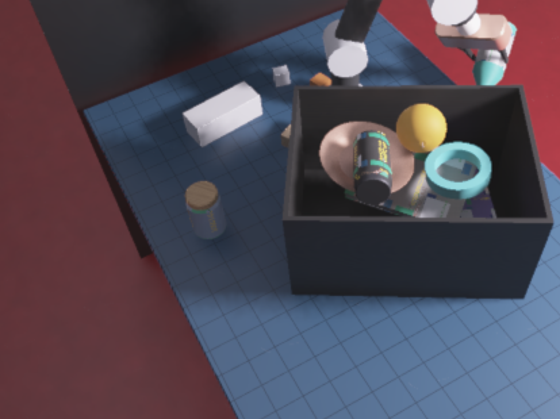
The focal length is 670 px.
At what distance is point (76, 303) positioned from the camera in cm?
198.3

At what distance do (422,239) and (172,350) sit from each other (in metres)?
1.035

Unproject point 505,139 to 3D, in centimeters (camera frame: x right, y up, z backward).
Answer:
(42.4, 13.1, -125.7)

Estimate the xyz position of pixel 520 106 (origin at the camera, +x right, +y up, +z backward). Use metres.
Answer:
(0.413, 0.178, -1.146)

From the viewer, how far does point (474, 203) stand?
47.05 inches

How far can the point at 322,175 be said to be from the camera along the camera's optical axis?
1353 millimetres

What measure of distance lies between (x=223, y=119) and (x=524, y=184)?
2.044 feet

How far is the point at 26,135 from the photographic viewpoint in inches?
95.78

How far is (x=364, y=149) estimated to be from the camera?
3.588 ft

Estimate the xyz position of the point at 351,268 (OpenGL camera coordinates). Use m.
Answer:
(0.117, -0.097, -1.111)

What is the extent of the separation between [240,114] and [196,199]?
0.987ft

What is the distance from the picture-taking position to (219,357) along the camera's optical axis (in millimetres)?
1130

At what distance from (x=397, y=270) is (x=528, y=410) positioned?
290mm

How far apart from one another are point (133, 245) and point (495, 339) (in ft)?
4.201

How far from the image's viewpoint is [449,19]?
46.27 inches

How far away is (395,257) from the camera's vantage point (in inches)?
42.38

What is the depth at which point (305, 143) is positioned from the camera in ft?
4.288

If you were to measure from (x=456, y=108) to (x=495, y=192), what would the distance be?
199 millimetres
